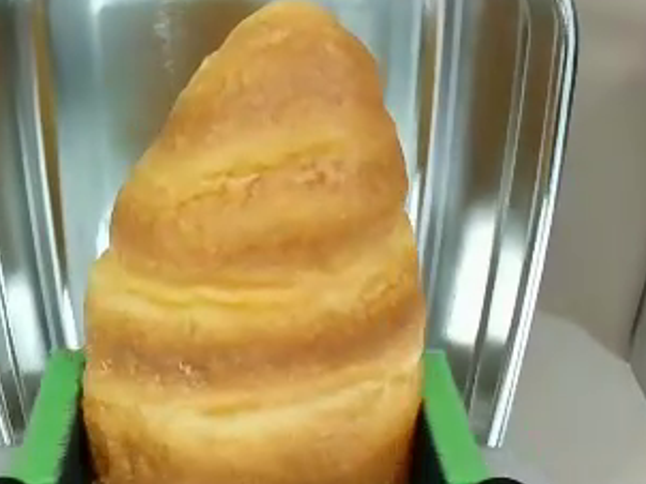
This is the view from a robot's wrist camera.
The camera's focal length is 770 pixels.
- Figure out whether the point at 41,208 or the croissant at 259,285 is nearer the camera.
- the croissant at 259,285
- how far is the point at 375,213 from the croissant at 259,285 in real life
- 2.1 centimeters
- Distance of the point at 67,266 relative to the point at 289,178?
- 11.9 centimeters
- Which one's further back, the point at 610,365 or the point at 317,283?
- the point at 610,365
